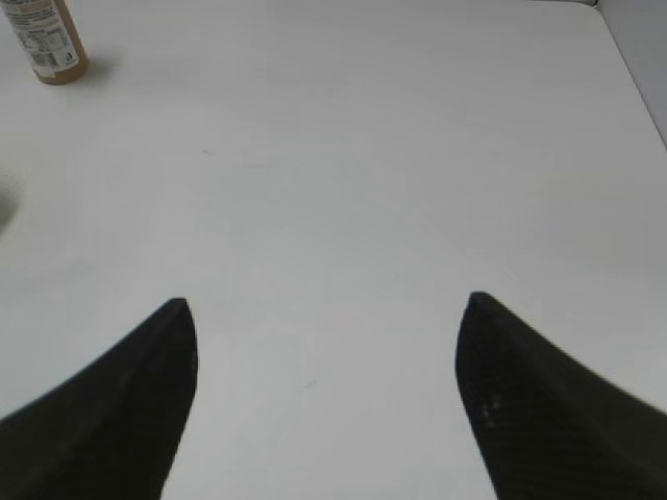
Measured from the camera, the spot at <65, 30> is 46.9cm away.
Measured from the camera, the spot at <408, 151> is 45.0cm away.
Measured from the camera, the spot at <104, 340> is 33.7cm away.
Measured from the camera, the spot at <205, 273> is 37.0cm away.
